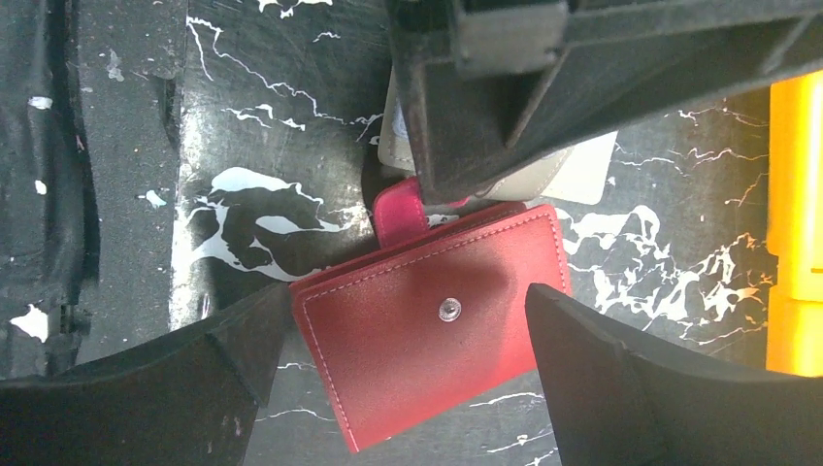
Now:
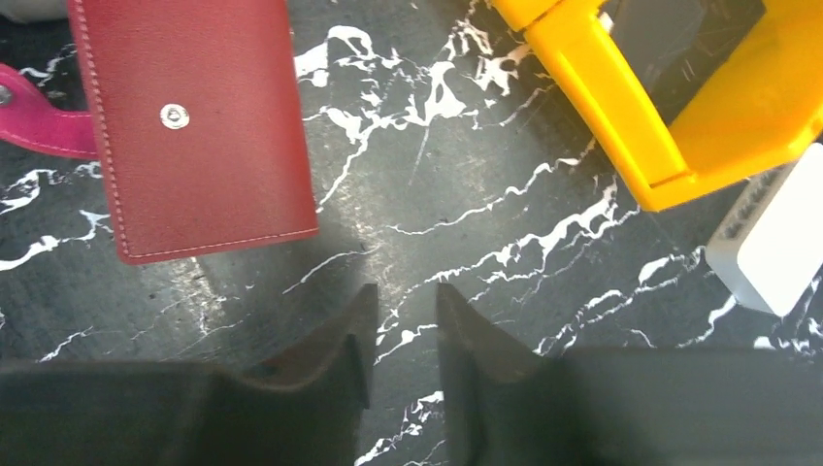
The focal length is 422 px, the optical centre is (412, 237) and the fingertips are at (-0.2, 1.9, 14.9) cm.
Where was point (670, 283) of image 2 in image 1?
out of view
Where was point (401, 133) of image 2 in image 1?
[632, 315]
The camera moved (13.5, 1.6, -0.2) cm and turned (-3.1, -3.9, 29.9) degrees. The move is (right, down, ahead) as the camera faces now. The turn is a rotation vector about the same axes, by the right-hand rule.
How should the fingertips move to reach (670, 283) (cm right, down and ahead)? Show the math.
Same point in image 1: out of view, so can't triangulate
Estimated depth ~ 27.5 cm
Right of the camera ~ 17.0 cm
Down from the camera ~ 3.1 cm
Offset = (right, down, depth) - fingertips = (17.0, 3.1, 27.5) - (-0.2, 1.9, 14.9) = (17.2, 1.2, 12.6) cm
Is that point where the fingertips would close? no
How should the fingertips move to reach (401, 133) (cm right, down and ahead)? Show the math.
Same point in image 1: (632, 315)
Lens distortion: small
With the camera's turn undone = (632, 315) rotated by (3.1, 3.9, -29.9) degrees = (673, 163)
Disparity in x = 673 - 401 = 272 px
Pixels from centre = 673 - 412 = 261 px
Depth = (focal length * move right - pixels from centre * move ahead) / disparity = (422 * 13.5 - 261 * (-0.2)) / 272 = (5697 - (-52.2)) / 272 = 5749.2 / 272 = 21.1 cm
Right of the camera = (x - centre x) * depth / focal length = (401 - 412) * 21.1 / 422 = -0.6 cm
Down from the camera = (y - centre y) * depth / focal length = (133 - 237) * 21.1 / 422 = -5.2 cm
Offset = (right, down, depth) - fingertips = (-0.6, -5.2, 21.1) - (-0.2, 1.9, 14.9) = (-0.4, -7.1, 6.2) cm
Is that point where the fingertips would close? no
